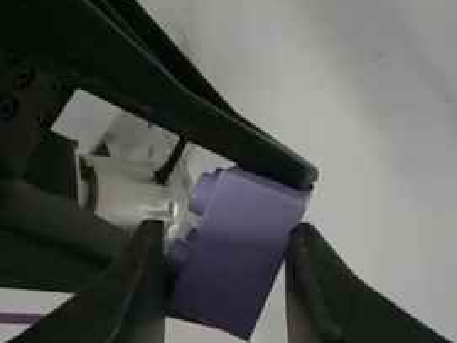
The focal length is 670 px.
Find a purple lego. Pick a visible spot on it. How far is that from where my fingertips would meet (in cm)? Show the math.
Where the fingertips would meet: at (229, 235), depth: about 14.9 cm
Purple lego: at (226, 261), depth: about 13.9 cm
Ahead = object depth - fingertip depth = 13.9 - 14.9 = -1.0 cm
Right of the fingertips: about 0.0 cm
Down from the fingertips: about 0.4 cm
Total distance = sqrt(ahead^2 + right^2 + down^2) = sqrt((-1.0)^2 + 0.0^2 + 0.4^2) = 1.1 cm
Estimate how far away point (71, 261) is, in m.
0.146
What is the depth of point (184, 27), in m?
0.603
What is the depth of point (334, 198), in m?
0.454
